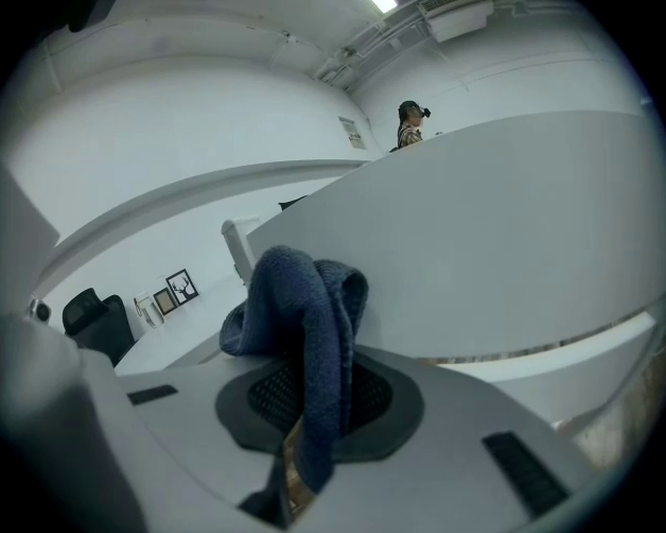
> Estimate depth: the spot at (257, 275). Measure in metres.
Roughly 0.070 m from the viewpoint.
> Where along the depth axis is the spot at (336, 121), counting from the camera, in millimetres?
About 1712 mm from the camera.
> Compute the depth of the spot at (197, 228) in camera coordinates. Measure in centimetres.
I'd say 90.1 cm.
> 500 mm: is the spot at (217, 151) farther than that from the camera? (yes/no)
yes
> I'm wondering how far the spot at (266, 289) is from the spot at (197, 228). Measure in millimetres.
It comes to 1264 mm.
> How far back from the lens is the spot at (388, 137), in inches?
85.4 in or so.
